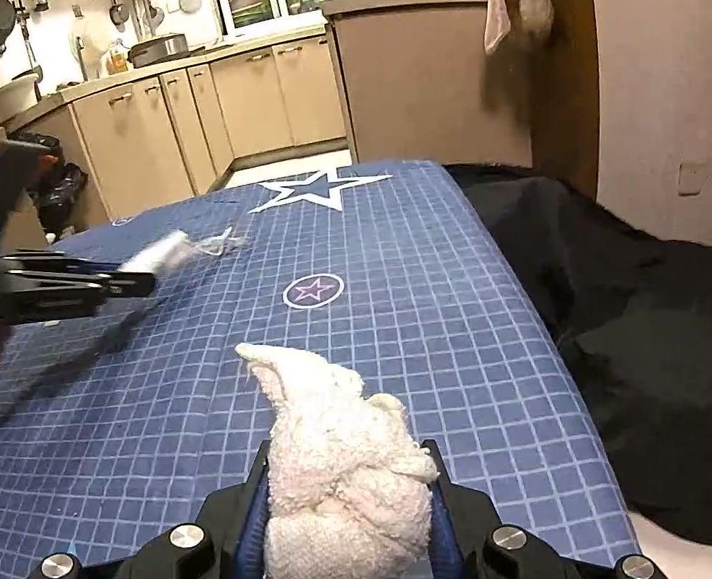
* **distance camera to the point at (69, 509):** 17 cm.
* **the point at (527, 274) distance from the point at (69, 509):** 79 cm.
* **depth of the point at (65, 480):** 18 cm.
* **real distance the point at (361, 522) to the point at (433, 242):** 26 cm.
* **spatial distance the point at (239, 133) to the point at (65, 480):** 269 cm.
